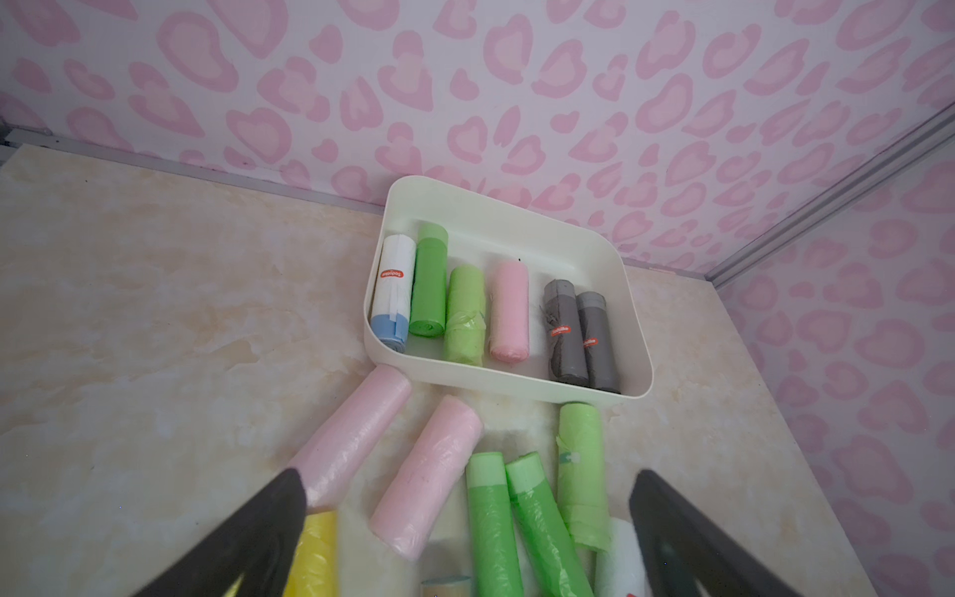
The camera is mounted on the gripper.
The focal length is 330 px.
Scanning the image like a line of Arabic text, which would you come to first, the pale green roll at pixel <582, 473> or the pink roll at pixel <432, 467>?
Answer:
the pale green roll
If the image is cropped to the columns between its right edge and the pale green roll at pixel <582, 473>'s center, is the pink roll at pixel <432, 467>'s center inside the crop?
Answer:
no
